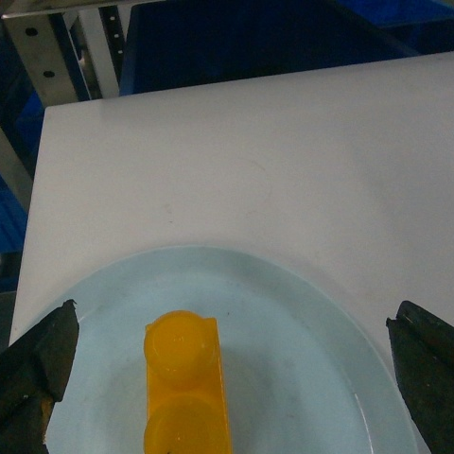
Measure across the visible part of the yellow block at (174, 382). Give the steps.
Physical size ≈ 2.9 cm
Edges: (147, 382), (223, 382)
Apparent size = 223 − 147 = 76 px
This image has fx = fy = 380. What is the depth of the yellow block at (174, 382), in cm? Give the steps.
Depth = focal length × physical size / apparent size = 380 × 2.9 / 76 = 14.5 cm
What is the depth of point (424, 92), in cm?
32.1
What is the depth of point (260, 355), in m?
0.191
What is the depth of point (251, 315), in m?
0.203
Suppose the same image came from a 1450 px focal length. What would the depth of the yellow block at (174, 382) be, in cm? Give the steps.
Depth = focal length × physical size / apparent size = 1450 × 2.9 / 76 = 55.3 cm
